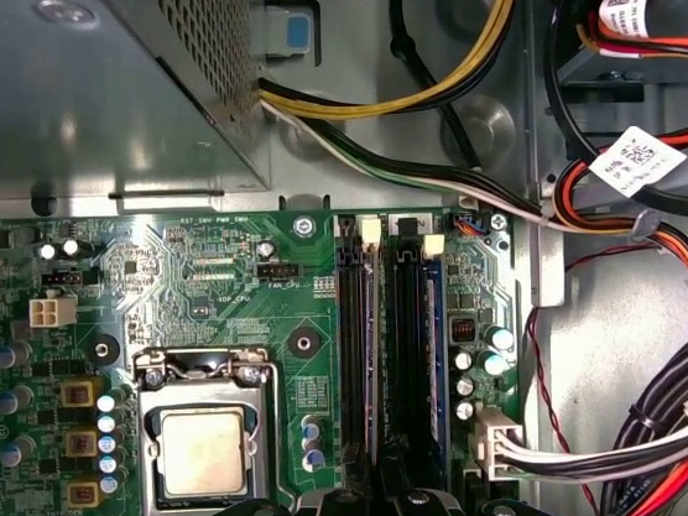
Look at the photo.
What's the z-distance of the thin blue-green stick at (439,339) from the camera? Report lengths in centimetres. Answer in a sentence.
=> Its depth is about 16.0 cm.
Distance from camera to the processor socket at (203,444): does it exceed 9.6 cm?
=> yes
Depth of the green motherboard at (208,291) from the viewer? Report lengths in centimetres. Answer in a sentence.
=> That's 18.2 cm.
